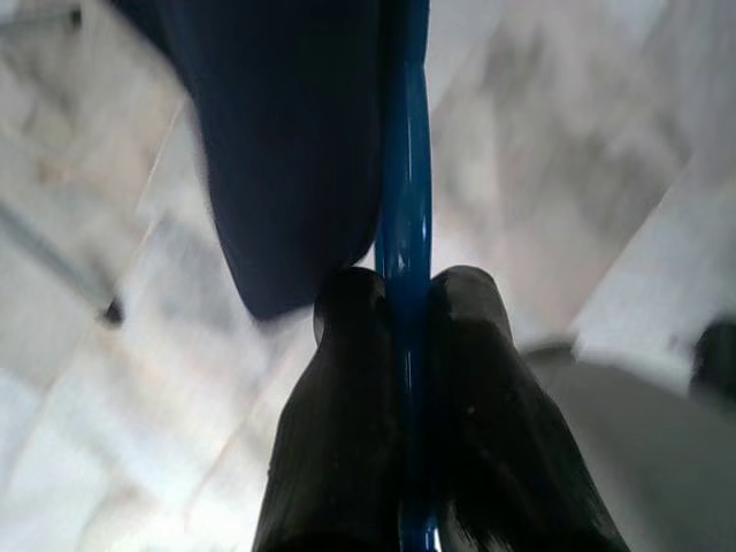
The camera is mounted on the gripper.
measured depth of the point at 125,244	640 mm
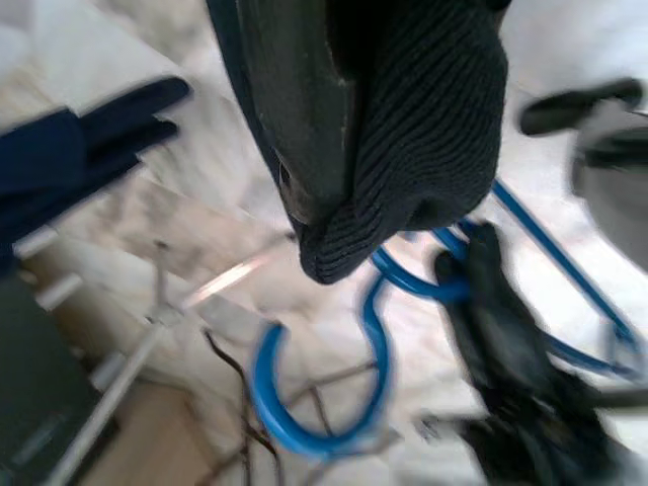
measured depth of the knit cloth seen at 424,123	60 mm
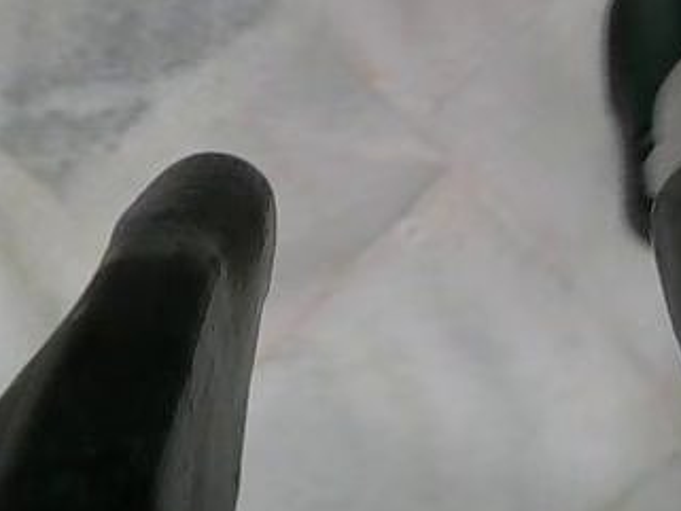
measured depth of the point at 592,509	637 mm
